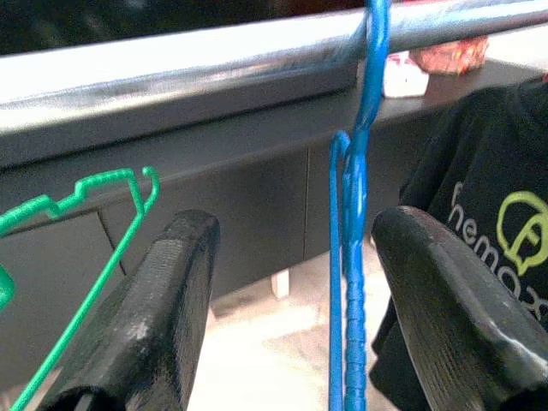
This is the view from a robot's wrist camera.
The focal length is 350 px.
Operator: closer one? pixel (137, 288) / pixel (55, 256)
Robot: The closer one is pixel (137, 288).
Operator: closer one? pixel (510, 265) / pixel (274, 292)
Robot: The closer one is pixel (510, 265).
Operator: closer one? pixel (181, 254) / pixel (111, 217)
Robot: The closer one is pixel (181, 254).
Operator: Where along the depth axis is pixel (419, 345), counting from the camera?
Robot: Depth: 77 mm.
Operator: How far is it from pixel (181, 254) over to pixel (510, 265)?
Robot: Approximately 349 mm.
